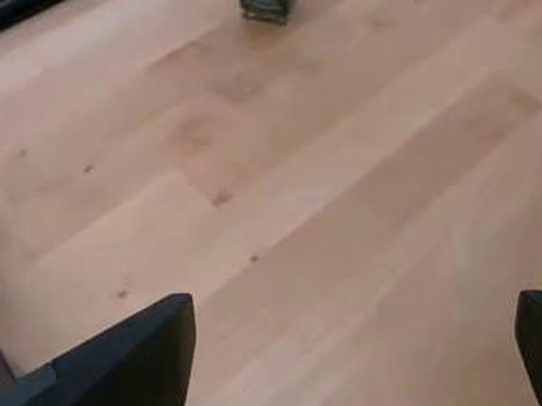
Q1. Estimate how far from the lens point (131, 348) is. No need to be exact.
A1. 0.08 m

Q2. Tell me if point (284, 372) is beyond 0.67 m from the camera. True or false?
A2. false

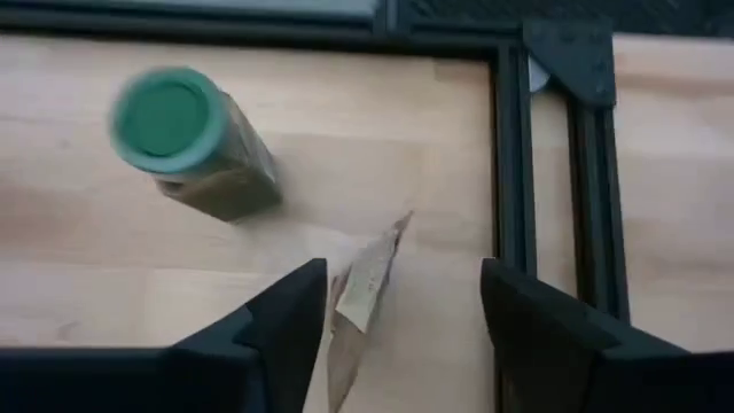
Q3. Estimate how far from the lens point (373, 53) is. No need to be exact.
A3. 0.26 m

Q4. Tell me if point (498, 202) is beyond 0.1 m from the camera. True or false?
A4. true

